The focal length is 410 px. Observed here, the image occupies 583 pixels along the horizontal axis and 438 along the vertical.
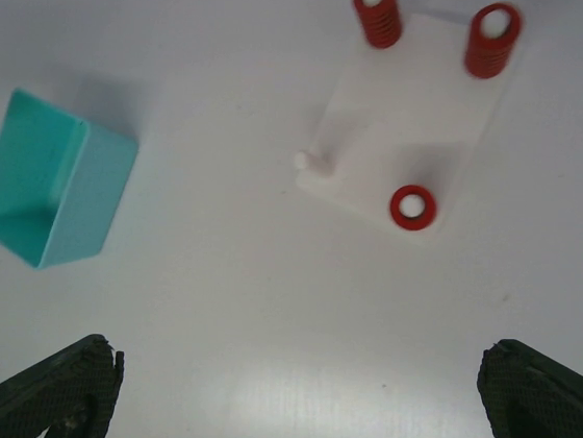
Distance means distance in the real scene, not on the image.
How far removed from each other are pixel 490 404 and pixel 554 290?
0.245 meters

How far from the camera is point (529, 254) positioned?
0.293m

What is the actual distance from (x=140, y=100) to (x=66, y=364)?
1.273 ft

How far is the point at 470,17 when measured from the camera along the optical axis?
12.39 inches

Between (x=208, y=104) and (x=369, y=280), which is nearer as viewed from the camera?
(x=369, y=280)

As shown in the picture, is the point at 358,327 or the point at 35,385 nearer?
the point at 35,385

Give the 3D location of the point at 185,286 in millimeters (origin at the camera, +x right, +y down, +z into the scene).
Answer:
(-101, 64, 388)

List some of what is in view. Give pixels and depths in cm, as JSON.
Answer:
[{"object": "teal bin", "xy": [47, 181], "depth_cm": 44.2}, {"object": "white plate", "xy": [406, 114], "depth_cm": 32.2}]

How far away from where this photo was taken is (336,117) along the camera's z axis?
34.2cm

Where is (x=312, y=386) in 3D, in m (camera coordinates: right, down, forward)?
(0.018, 0.141, 0.343)

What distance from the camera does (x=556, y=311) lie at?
286mm

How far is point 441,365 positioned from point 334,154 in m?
0.186

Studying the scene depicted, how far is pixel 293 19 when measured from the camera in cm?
36.4

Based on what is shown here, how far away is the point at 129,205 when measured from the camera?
0.415 meters

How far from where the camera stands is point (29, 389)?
0.066 meters

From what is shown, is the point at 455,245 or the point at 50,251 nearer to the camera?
the point at 455,245

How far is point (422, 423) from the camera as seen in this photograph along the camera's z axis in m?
0.313

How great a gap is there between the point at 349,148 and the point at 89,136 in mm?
228
